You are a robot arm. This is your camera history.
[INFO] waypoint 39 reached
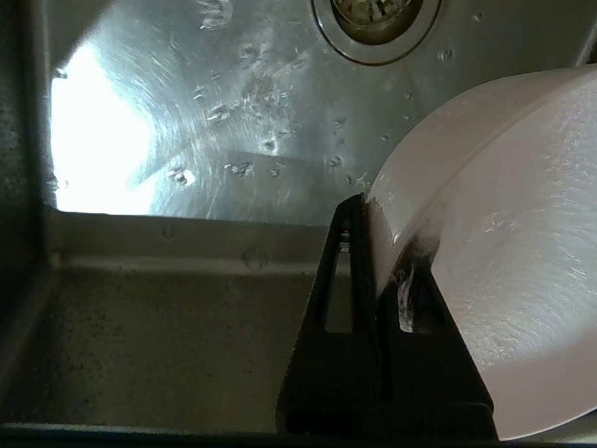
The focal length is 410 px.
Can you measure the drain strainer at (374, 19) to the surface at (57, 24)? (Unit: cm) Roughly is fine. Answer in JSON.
{"result_cm": 24}
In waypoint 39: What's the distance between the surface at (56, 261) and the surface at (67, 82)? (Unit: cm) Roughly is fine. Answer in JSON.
{"result_cm": 15}
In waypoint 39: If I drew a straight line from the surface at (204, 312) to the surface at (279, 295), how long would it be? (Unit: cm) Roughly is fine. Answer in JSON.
{"result_cm": 7}
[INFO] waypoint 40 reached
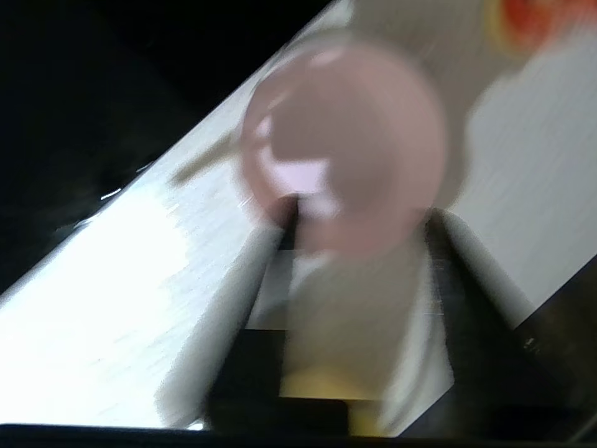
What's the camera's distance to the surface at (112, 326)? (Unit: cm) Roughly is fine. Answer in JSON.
{"result_cm": 29}
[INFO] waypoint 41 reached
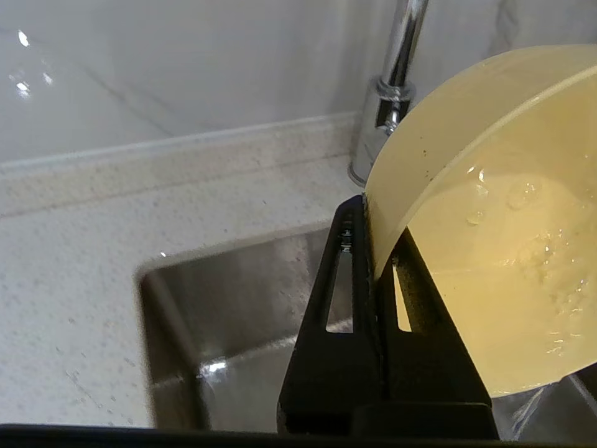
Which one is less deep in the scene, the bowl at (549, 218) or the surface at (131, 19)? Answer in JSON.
{"result": "bowl at (549, 218)"}
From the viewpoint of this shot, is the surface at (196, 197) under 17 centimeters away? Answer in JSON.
{"result": false}
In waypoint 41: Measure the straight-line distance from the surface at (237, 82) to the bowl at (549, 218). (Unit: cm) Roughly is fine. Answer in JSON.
{"result_cm": 35}
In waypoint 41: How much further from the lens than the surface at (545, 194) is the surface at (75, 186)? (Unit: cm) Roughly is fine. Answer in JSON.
{"result_cm": 25}
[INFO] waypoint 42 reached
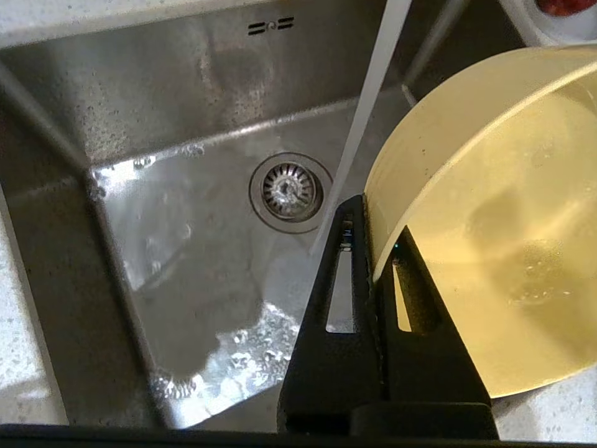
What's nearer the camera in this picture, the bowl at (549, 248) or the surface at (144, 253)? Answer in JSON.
{"result": "bowl at (549, 248)"}
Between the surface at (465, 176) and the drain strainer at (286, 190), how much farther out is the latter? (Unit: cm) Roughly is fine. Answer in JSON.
{"result_cm": 39}
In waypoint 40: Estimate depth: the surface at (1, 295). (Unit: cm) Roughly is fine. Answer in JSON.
{"result_cm": 27}
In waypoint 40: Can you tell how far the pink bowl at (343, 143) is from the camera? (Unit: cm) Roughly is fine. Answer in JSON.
{"result_cm": 27}
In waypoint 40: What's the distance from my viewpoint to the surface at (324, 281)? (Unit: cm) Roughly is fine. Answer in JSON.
{"result_cm": 29}
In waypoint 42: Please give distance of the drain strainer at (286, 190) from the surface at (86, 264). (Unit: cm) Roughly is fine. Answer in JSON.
{"result_cm": 26}
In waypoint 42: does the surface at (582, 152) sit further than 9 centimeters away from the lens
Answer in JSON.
{"result": true}
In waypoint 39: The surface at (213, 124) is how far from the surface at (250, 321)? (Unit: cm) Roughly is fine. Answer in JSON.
{"result_cm": 17}
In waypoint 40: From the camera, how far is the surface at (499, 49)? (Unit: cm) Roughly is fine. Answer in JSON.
{"result_cm": 27}
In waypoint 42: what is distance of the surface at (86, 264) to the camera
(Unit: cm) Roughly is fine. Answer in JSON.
{"result_cm": 42}
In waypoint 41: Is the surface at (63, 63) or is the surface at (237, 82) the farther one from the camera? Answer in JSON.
{"result": "surface at (237, 82)"}
